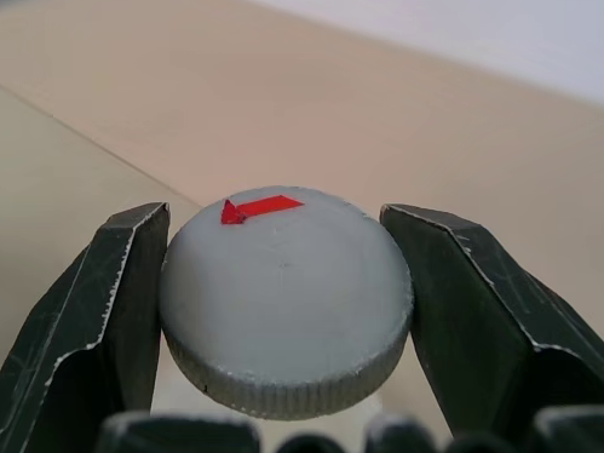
Measure the width of the grey lid from the image. Spell it out. Answer: four centimetres
